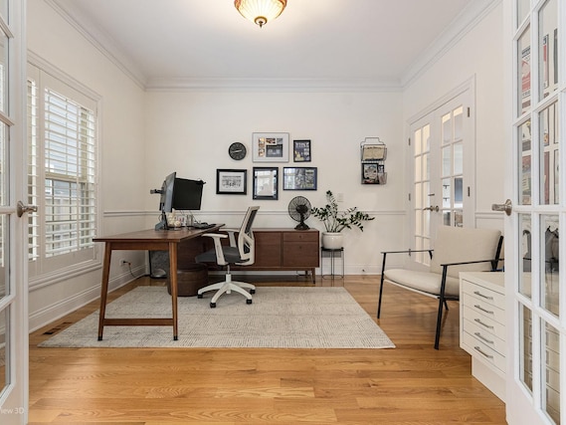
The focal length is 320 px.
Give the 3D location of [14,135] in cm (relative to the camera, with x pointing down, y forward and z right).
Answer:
(-28, 116, -100)

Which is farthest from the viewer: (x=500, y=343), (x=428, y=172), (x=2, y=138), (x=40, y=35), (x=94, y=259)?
(x=428, y=172)

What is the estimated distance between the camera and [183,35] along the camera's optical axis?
3.35 metres

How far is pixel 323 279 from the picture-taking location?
173 inches

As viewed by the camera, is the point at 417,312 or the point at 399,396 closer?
the point at 399,396

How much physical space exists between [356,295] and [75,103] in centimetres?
345

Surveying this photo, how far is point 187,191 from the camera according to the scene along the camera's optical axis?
3637 mm

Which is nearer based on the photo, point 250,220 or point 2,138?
point 2,138

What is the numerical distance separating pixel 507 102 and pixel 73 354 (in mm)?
2729

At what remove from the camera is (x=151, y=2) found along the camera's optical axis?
2.82 meters

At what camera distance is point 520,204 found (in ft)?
3.89

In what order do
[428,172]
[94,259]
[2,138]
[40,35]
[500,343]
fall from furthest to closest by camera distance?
[428,172]
[94,259]
[40,35]
[500,343]
[2,138]

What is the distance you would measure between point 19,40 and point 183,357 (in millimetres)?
1826

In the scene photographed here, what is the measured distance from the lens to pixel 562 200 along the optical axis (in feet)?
2.94

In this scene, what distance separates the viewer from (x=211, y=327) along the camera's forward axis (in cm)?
252

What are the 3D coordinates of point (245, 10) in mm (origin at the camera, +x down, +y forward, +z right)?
(-1664, 2628, -313)

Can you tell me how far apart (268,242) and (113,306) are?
72.9 inches

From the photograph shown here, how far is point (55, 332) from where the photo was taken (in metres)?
2.40

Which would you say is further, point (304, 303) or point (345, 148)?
point (345, 148)

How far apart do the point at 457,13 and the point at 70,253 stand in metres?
4.28

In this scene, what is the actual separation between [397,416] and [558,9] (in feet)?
5.32

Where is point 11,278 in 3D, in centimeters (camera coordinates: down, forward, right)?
(24, 115, -100)

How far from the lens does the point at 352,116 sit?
462 cm
